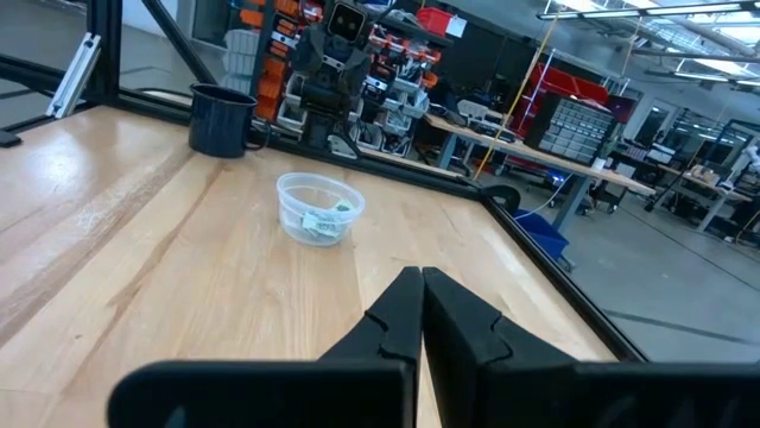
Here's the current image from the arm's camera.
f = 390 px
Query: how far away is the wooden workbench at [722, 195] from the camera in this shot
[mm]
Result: 5001 millimetres
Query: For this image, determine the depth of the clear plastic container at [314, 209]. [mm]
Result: 421 millimetres
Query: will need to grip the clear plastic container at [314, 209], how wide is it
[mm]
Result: 95 millimetres
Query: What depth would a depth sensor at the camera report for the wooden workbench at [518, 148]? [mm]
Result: 2506 millimetres
